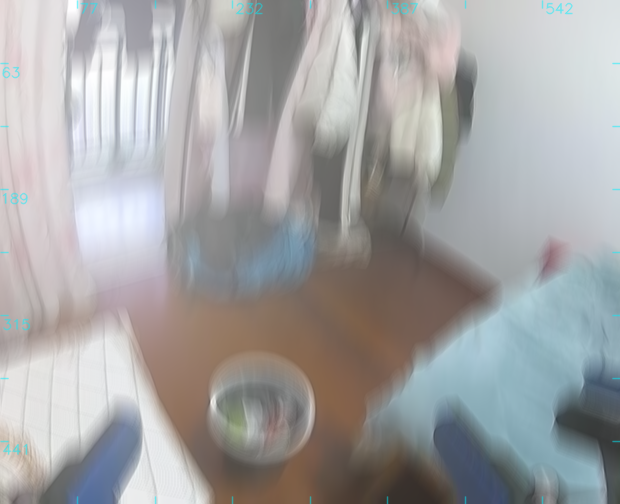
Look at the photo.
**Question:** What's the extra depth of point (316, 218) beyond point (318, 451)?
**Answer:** 0.76 m.

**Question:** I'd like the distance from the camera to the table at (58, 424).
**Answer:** 0.45 m.

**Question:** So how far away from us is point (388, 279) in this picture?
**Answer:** 1.94 m.

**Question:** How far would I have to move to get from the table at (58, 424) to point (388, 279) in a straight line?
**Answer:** 1.72 m.

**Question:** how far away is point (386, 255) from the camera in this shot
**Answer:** 2.18 m.

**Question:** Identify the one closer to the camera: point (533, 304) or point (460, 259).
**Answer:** Point (533, 304).

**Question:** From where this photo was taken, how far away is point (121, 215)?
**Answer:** 2.07 m.

